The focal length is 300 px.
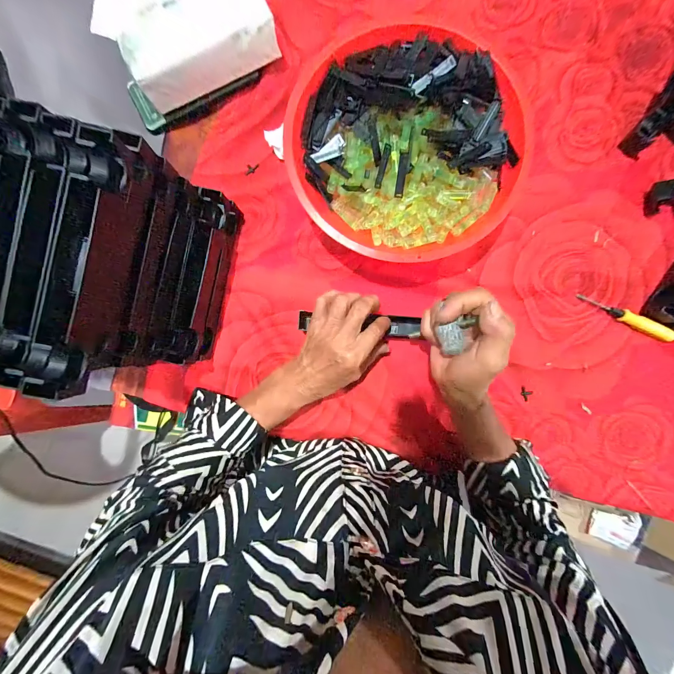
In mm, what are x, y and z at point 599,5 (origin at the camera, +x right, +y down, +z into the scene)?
(319, -403, 370)

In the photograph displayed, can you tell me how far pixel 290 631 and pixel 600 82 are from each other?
2.035ft

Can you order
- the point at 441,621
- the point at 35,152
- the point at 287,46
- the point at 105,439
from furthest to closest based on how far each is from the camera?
the point at 105,439 > the point at 287,46 > the point at 35,152 > the point at 441,621

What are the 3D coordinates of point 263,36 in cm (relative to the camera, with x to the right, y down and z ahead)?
(-8.4, -34.6, 35.1)

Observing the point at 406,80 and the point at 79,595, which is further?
the point at 406,80

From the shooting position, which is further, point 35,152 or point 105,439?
point 105,439

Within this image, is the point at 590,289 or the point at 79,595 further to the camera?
the point at 590,289

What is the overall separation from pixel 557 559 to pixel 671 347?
0.305m

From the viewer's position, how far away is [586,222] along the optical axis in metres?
0.385

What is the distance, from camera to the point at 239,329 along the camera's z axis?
0.389m

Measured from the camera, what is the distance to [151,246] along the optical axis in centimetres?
28.4

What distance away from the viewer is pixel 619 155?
384 millimetres

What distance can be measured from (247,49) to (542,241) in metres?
0.419

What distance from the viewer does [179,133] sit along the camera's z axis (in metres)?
0.402

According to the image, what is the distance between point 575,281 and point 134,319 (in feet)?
1.633

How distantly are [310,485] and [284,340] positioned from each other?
0.596 feet

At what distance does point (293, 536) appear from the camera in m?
0.205

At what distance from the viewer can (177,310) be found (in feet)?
1.094

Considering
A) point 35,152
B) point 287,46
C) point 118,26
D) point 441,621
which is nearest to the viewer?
point 441,621

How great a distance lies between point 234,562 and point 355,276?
0.980 ft

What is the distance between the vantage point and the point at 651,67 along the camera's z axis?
0.384m

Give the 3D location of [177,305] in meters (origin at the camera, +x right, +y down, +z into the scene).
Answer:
(-0.174, -0.034, 0.332)

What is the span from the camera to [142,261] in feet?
0.906
